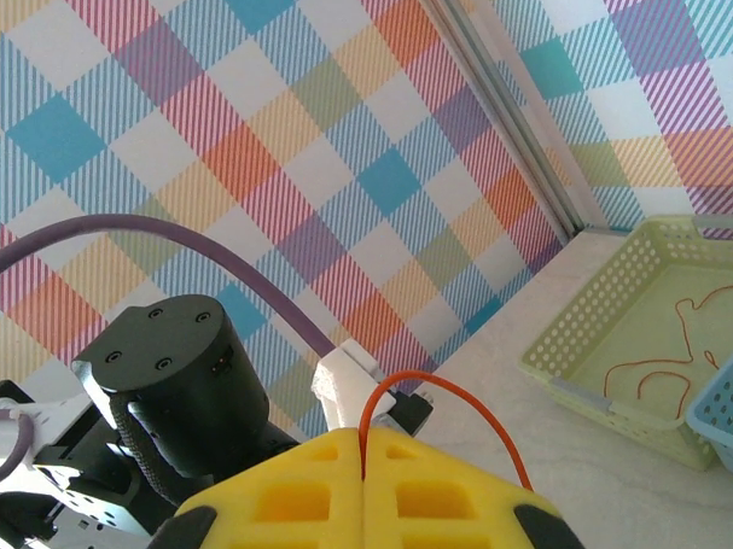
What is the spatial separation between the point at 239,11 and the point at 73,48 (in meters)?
0.233

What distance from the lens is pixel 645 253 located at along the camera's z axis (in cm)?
66.0

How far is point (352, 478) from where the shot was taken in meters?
0.071

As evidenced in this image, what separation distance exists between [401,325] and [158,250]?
0.427 metres

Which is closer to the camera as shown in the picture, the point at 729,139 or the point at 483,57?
the point at 729,139

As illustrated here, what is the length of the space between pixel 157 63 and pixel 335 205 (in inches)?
13.00

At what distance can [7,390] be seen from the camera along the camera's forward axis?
0.383 m

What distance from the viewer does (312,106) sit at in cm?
74.4

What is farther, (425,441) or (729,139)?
(425,441)

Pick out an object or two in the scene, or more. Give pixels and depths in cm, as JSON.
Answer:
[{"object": "yellow-green basket", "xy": [579, 328], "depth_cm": 62.9}, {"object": "blue basket", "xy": [727, 409], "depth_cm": 42.9}]

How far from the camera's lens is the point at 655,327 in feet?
1.997

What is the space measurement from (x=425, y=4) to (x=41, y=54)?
1.876ft

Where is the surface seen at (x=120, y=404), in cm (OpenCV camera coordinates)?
(-9.6, 5.1, 18.1)

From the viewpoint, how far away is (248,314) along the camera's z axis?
30.04 inches

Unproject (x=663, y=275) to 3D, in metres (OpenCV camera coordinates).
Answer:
(0.414, 0.002, 0.667)

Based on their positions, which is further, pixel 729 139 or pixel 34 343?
pixel 34 343

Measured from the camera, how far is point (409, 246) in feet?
2.760

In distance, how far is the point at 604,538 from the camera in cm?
45.8
